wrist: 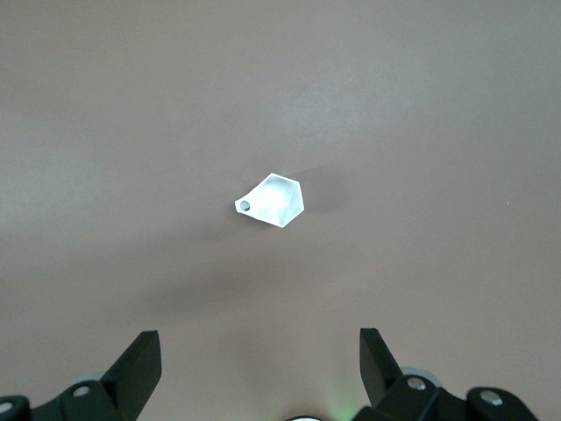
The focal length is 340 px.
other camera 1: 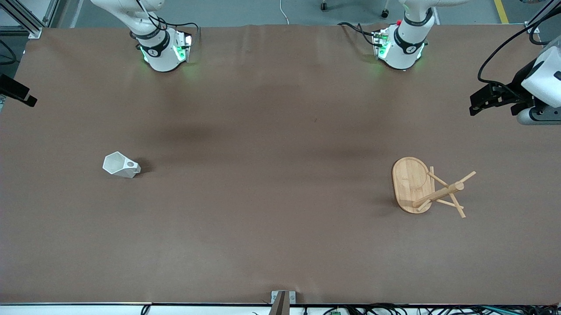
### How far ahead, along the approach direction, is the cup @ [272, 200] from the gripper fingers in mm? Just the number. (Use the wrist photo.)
419

